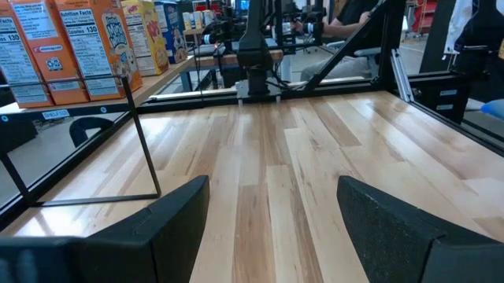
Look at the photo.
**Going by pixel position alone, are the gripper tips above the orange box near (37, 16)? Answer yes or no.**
no

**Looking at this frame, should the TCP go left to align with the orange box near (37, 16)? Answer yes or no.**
yes

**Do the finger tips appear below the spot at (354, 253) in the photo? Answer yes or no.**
no

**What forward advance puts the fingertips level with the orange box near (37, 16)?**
21.2 centimetres

